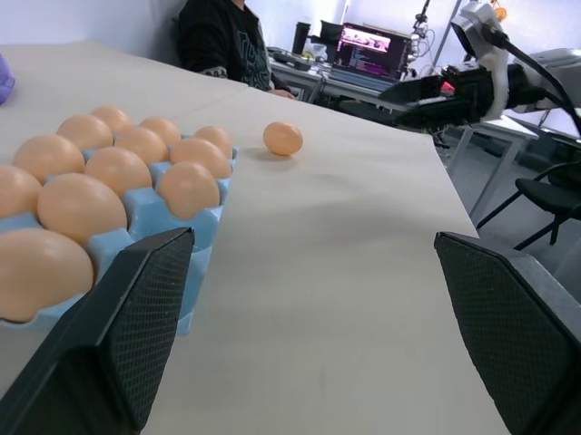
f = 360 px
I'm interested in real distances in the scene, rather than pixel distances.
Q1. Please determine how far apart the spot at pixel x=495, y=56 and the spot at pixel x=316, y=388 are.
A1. ~35.7 cm

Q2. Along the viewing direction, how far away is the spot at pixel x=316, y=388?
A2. It's 18.7 cm away.

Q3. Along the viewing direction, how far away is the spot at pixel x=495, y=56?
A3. Around 35.4 cm.

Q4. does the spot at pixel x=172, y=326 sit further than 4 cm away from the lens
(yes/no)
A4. Yes

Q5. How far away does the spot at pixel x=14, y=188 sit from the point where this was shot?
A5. I'd say 19.1 cm.

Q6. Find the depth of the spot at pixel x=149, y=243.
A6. 8.2 cm from the camera.

